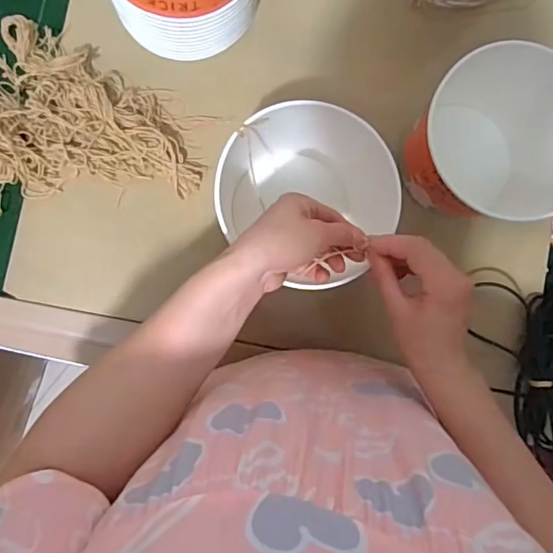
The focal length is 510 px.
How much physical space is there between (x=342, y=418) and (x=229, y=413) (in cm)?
8.5

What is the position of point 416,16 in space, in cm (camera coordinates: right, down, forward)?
(16.8, -31.6, 60.2)

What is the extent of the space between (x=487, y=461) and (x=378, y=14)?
1.609 feet

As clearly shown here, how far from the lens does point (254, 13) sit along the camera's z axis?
573 mm

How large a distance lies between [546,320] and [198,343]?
0.418 m

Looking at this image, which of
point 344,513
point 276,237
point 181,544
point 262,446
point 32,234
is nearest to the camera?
point 181,544

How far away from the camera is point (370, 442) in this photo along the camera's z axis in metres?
0.357

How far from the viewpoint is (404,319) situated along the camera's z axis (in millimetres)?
405

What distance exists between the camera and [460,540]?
27.8 cm

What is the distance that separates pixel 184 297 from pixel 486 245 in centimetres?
38.4

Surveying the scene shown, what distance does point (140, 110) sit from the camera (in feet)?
1.791

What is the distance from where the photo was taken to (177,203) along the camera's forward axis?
1.838 ft

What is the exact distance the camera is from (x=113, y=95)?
545 millimetres

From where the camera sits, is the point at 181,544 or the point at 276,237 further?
the point at 276,237

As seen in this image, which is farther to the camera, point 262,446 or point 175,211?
point 175,211

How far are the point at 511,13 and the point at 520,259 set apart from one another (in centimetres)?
30.3

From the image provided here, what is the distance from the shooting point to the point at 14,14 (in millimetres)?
541

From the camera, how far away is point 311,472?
30.8 cm

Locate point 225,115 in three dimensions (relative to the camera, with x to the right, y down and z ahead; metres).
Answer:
(-0.060, -0.186, 0.570)

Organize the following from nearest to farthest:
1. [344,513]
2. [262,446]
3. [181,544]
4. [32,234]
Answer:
[181,544]
[344,513]
[262,446]
[32,234]

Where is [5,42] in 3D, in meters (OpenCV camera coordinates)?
(-0.306, -0.265, 0.541)

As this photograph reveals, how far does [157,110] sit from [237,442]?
38.9 centimetres
